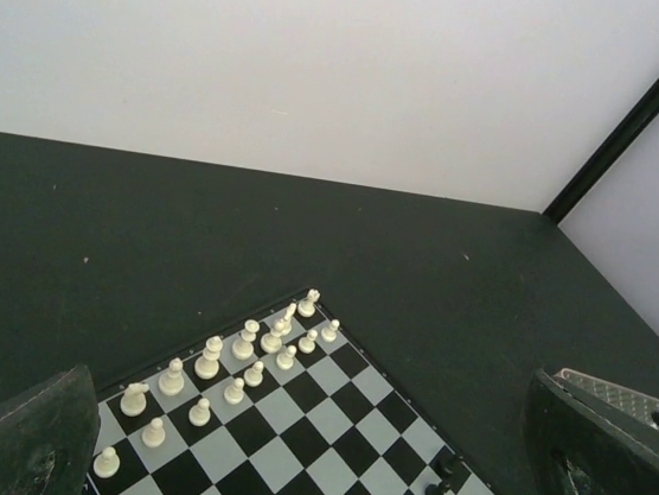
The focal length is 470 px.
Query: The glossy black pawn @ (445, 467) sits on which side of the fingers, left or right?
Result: Right, judging by the image.
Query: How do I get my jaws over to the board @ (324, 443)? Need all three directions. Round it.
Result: About 1 cm right, 24 cm down and 20 cm forward.
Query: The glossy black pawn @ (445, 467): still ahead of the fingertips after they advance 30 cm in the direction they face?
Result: no
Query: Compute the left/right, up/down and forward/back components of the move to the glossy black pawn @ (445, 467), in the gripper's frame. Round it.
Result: The TCP reaches the glossy black pawn @ (445, 467) after a tool-frame translation of 11 cm right, 27 cm down and 20 cm forward.
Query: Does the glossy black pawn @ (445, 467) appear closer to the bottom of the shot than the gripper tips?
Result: Yes.
